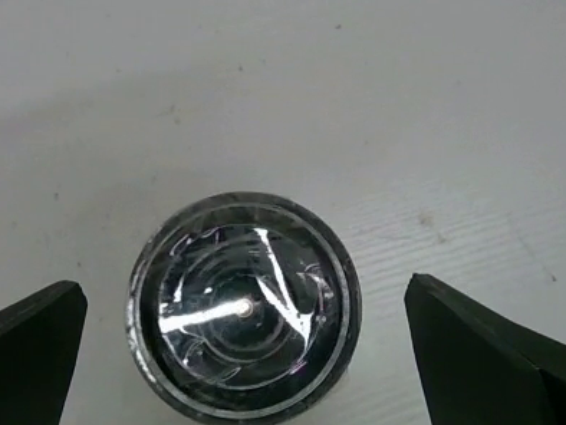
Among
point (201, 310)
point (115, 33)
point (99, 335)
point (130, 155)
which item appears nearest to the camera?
point (201, 310)

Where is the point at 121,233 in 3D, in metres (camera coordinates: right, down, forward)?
(-0.084, 0.011, 0.292)

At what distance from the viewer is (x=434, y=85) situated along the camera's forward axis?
31.5cm

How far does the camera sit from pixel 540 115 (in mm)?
308

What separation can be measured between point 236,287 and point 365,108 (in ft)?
0.609

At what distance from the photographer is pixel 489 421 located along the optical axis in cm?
9.6

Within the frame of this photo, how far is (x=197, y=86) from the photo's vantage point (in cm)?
31.7

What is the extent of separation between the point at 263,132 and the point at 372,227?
0.255 feet

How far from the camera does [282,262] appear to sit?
0.503ft

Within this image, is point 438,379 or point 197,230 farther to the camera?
point 197,230

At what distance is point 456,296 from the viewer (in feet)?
0.409

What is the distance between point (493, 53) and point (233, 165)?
0.521 feet

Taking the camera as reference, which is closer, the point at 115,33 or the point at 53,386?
the point at 53,386

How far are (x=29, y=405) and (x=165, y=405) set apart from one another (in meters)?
0.162

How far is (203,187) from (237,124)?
0.133 ft

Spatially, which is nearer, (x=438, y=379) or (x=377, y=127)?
(x=438, y=379)

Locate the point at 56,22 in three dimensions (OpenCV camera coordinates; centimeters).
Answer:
(-13.5, -11.3, 33.1)

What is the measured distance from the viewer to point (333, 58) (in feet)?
1.052

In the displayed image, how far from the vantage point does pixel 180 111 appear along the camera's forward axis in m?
0.312

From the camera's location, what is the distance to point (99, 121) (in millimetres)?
311

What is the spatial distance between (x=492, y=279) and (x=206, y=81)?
185 mm

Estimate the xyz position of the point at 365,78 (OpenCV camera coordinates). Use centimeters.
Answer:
(4.6, -7.5, 31.7)

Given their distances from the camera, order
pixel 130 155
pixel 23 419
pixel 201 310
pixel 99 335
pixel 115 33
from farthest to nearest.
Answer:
pixel 115 33 → pixel 130 155 → pixel 99 335 → pixel 201 310 → pixel 23 419
